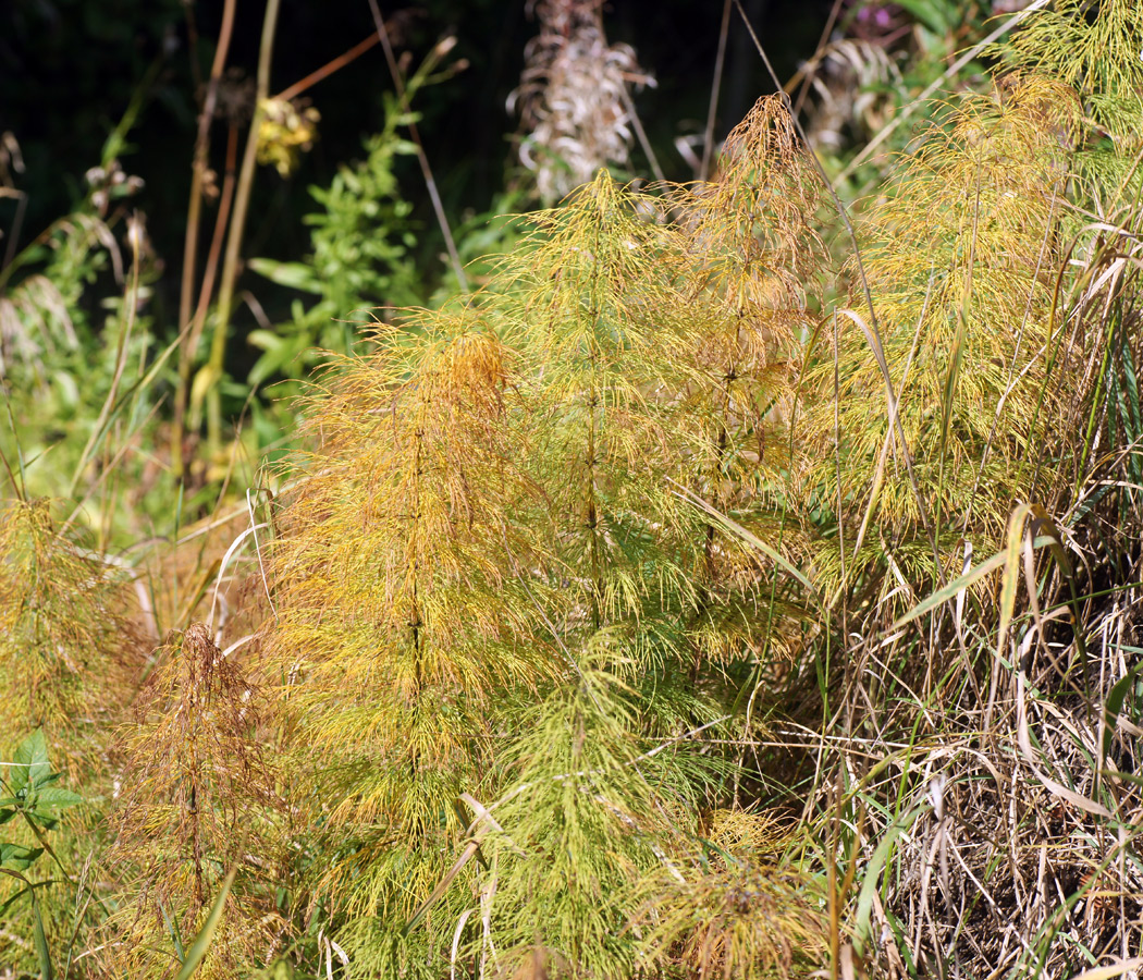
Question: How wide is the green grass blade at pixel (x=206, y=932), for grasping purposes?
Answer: 0.8 cm.

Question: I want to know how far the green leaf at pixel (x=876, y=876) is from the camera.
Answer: 98.6 cm.

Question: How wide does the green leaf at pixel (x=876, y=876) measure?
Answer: 1.0 cm.

